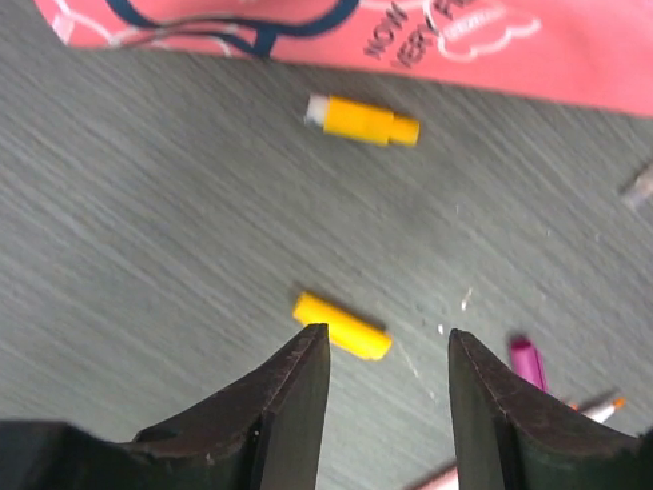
**Question:** Going by the picture, should the pink bag at (641, 35) be shifted left or right to make it less off-centre?
**Answer:** left

**Question:** Turning the photo upside down by spinning it 180 degrees, on which side would the pink bag at (641, 35) appear, right or left?
**Answer:** left

